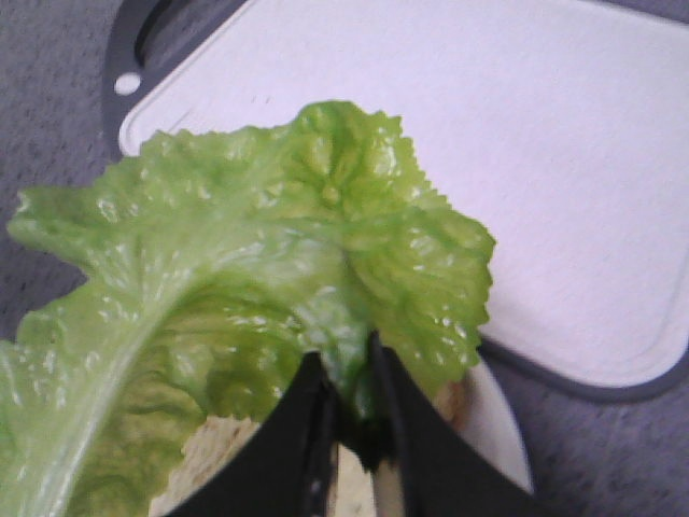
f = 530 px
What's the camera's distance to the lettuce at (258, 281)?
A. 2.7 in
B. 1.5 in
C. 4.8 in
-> C
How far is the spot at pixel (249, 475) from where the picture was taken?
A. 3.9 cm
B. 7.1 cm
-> B
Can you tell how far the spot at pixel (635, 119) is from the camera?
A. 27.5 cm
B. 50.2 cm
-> A
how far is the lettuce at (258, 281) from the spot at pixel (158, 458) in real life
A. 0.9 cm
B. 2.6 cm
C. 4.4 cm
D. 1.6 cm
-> C
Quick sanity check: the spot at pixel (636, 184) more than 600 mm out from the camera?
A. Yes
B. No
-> B
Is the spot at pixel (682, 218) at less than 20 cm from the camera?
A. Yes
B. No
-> B
